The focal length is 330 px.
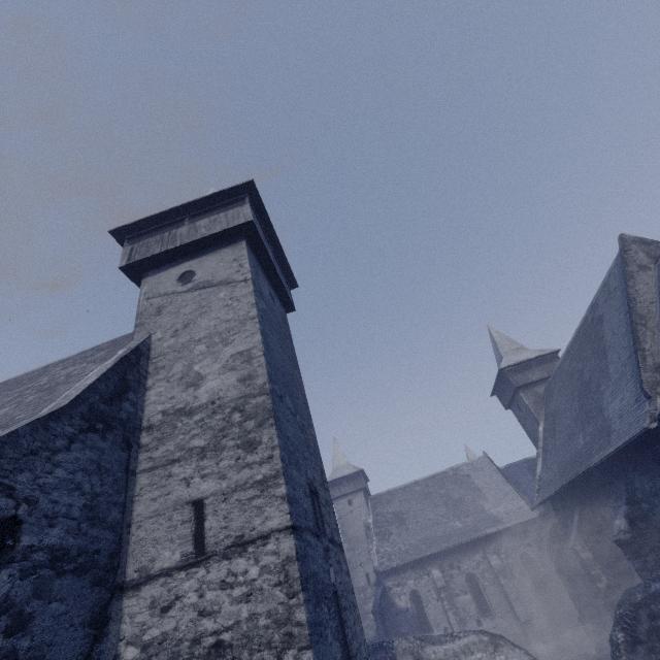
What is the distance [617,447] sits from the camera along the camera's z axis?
10.6 meters

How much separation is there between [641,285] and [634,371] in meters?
3.30

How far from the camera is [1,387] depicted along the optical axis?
920 cm

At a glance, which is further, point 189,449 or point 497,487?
point 497,487

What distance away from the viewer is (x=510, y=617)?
2270 centimetres

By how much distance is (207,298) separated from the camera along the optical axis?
25.9ft

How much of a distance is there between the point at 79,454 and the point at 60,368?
17.3 ft

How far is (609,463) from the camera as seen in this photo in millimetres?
12016

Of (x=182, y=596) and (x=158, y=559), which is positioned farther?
(x=158, y=559)

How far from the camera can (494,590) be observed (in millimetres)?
23719

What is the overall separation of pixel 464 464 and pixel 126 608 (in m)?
33.7

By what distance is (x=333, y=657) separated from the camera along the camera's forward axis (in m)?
4.36

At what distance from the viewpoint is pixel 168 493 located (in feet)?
17.3

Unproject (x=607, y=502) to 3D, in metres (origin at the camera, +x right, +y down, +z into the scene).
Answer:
(10.94, 6.80, 12.98)

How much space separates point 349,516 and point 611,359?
86.3 ft

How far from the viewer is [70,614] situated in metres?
3.87

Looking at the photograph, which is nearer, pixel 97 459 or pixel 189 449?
pixel 97 459

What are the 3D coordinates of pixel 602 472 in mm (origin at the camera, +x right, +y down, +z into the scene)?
(10435, 5464, 12625)

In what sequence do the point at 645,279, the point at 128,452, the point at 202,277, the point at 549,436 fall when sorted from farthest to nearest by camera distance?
the point at 549,436, the point at 645,279, the point at 202,277, the point at 128,452

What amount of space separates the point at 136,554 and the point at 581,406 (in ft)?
57.5

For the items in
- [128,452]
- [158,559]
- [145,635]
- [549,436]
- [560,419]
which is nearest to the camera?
[145,635]

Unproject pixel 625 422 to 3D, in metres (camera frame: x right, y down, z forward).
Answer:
(9.57, 2.99, 10.69)

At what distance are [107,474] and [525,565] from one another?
30.3 meters
